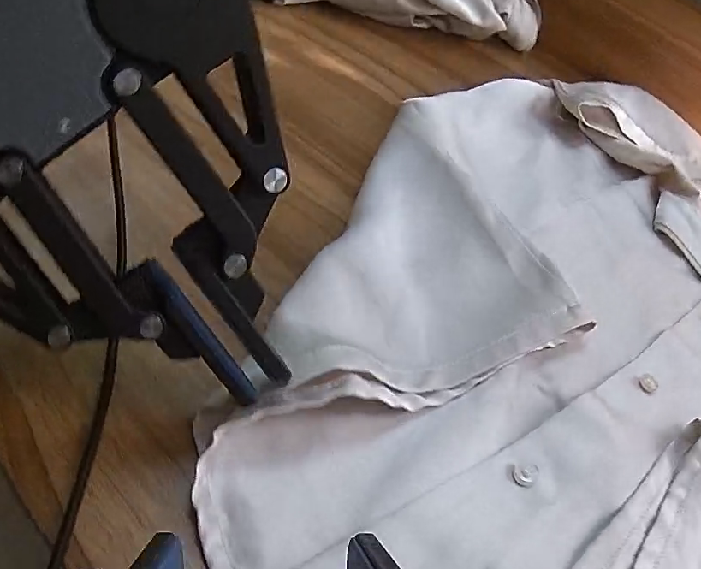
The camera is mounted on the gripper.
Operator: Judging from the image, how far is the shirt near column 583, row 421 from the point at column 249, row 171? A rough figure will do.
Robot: Roughly 0.18 m.
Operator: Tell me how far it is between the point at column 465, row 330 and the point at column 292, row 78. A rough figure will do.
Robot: The distance is about 0.23 m.
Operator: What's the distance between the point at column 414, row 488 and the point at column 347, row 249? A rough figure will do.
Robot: Close to 0.11 m.
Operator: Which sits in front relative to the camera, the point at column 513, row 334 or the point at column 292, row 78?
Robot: The point at column 513, row 334 is closest.
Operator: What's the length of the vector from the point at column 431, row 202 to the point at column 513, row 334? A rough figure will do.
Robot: approx 0.09 m
